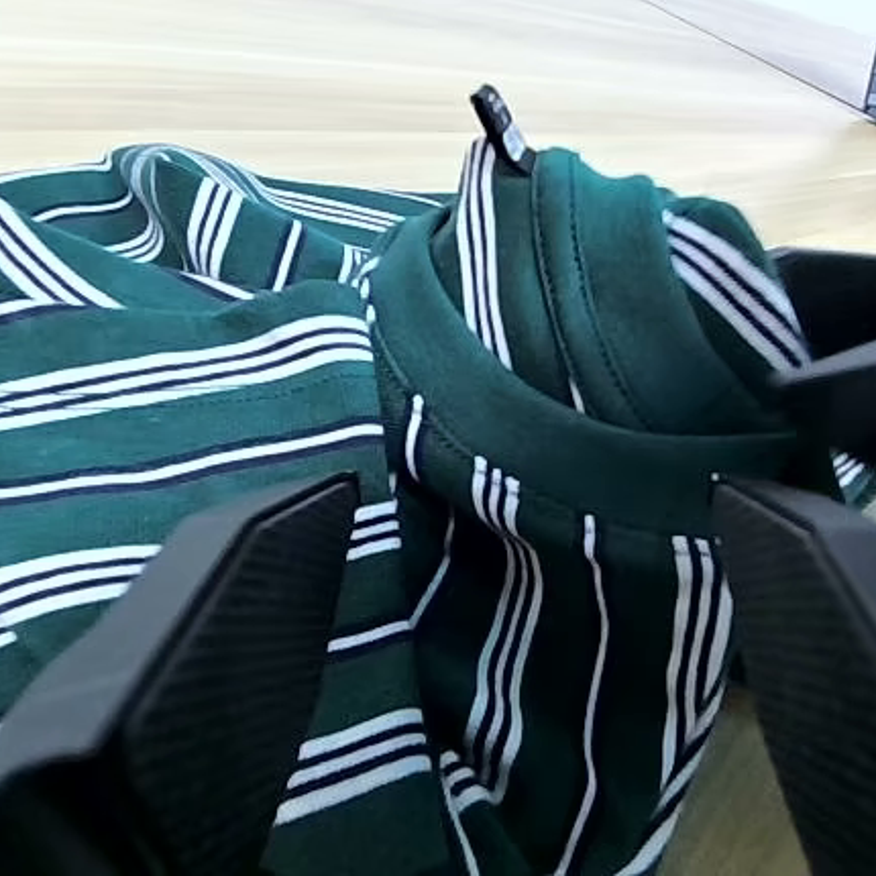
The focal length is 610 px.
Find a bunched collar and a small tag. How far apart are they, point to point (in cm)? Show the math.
Bunched collar: at (544, 428), depth: about 11.5 cm
Small tag: at (498, 125), depth: about 12.3 cm
Offset across the image: about 6.1 cm
Depth offset = 12.3 - 11.5 = 0.8 cm
Distance = sqrt(offset across the image^2 + depth offset^2) = sqrt(6.1^2 + 0.8^2) = 6.2 cm
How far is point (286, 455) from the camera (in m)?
0.121
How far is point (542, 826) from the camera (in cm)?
11.0
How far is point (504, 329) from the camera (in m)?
0.120
